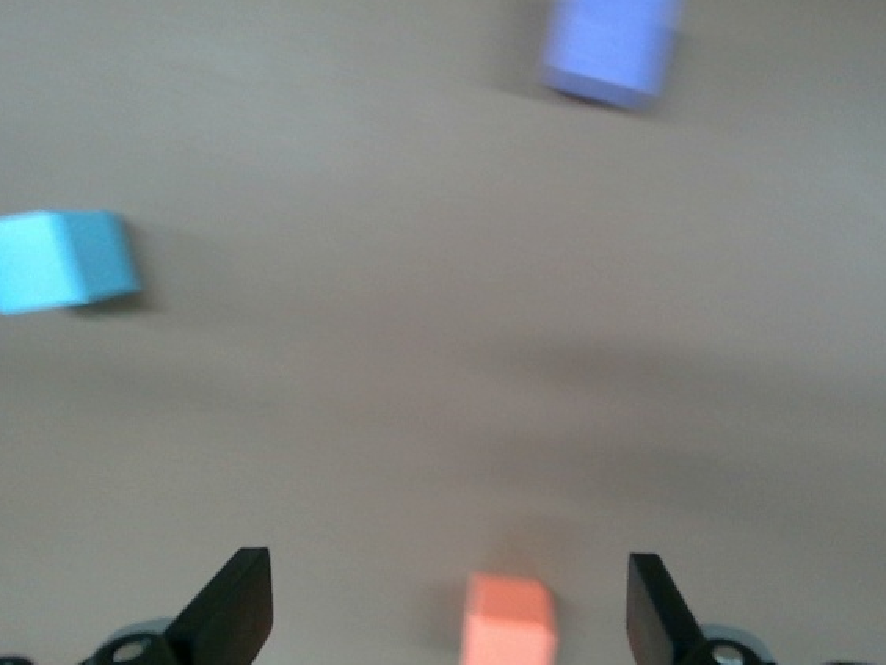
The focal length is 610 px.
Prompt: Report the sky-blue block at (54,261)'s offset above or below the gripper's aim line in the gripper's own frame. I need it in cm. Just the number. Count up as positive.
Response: +8.6

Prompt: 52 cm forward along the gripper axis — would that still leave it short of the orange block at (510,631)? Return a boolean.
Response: False

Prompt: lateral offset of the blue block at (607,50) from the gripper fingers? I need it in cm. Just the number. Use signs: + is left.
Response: -8.2

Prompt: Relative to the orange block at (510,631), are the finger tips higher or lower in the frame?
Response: Higher

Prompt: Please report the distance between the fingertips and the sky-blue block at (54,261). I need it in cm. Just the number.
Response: 38.1

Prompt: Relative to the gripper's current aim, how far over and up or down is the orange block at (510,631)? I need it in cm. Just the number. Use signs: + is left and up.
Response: (-2.6, -19.7)

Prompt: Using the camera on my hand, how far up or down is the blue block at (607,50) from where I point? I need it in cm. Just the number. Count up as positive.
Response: +21.3

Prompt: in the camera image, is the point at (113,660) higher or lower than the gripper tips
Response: Lower

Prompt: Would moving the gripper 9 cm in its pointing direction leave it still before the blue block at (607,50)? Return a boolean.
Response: True

